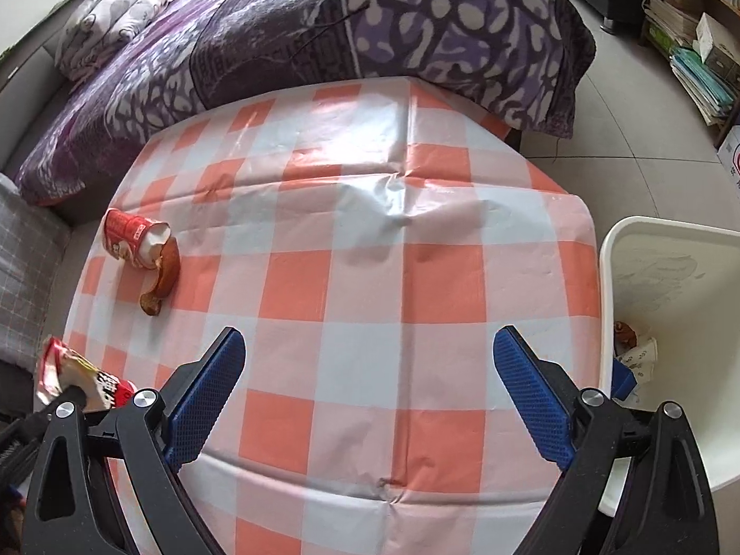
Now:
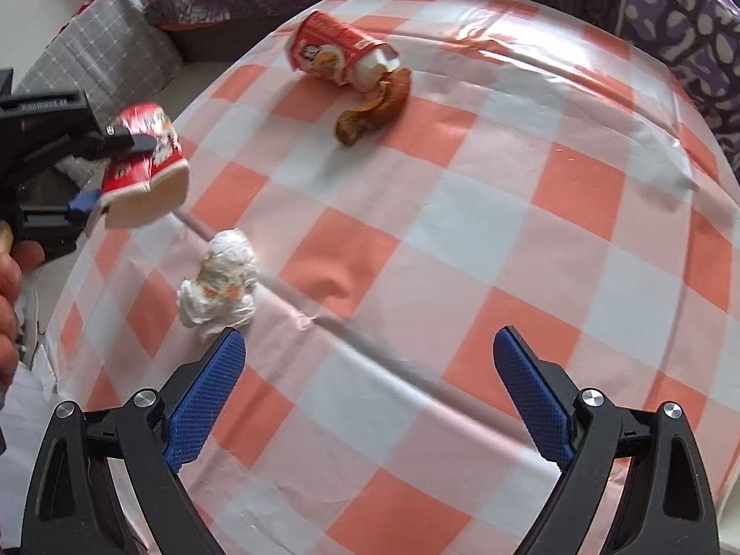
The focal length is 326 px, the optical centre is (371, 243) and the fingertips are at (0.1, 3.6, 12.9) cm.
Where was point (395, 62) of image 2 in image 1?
[166, 232]
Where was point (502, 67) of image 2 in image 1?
[231, 200]
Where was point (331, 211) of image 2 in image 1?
[160, 367]
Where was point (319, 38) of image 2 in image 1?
[116, 236]
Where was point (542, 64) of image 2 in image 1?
[260, 178]
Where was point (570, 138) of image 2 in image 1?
[283, 242]
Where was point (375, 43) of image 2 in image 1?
[145, 229]
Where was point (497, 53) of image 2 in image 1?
[228, 187]
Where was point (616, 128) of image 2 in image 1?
[319, 209]
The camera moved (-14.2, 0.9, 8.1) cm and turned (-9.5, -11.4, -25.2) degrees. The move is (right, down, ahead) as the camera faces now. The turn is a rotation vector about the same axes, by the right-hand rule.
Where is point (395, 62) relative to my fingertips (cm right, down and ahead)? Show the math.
Match in image 1: (166, 232)
Lens distortion: too large to triangulate
Estimated depth: about 24.0 cm
Right of the camera: about 2.0 cm
Down from the camera: about -15.1 cm
From the fingertips = (right, down, depth) - fingertips = (2.0, -15.1, 24.0) - (0.1, 3.6, 12.9) = (1.9, -18.7, 11.1) cm
Between the fingers? no
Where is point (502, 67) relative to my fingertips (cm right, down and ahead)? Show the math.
Match in image 1: (231, 200)
Lens distortion: too large to triangulate
Estimated depth: about 21.7 cm
Right of the camera: about 10.5 cm
Down from the camera: about -14.1 cm
From the fingertips = (right, down, depth) - fingertips = (10.5, -14.1, 21.7) - (0.1, 3.6, 12.9) = (10.4, -17.7, 8.8) cm
Between the fingers? no
